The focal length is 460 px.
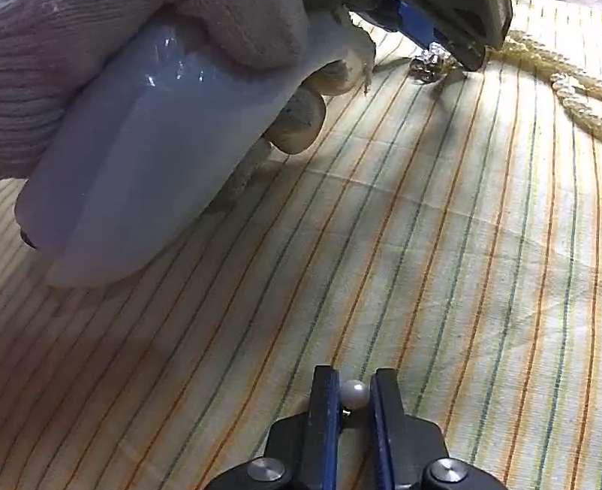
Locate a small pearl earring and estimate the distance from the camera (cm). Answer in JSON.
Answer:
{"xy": [354, 394], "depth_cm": 11.8}

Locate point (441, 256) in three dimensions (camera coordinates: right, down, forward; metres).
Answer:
(0.046, 0.004, 0.146)

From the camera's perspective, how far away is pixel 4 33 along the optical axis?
9.1cm

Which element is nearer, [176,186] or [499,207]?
[176,186]

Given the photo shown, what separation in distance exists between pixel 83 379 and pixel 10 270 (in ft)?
0.247

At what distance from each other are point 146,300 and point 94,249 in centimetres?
4.5

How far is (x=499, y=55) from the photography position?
22.5 cm

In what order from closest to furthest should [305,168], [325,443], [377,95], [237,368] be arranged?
[325,443]
[237,368]
[305,168]
[377,95]

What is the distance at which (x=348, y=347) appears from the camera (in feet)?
0.429

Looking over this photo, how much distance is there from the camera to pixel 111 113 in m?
0.104

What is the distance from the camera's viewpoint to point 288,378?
12.8 cm

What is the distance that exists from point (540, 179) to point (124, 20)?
152 mm

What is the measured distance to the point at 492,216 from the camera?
152 millimetres

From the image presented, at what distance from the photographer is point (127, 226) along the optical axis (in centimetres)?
11.3

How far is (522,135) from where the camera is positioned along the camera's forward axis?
0.178 m

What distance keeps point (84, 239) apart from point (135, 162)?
0.078ft

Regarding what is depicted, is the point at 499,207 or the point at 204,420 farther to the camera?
the point at 499,207

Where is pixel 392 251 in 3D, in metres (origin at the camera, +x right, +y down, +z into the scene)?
(0.030, 0.002, 0.150)
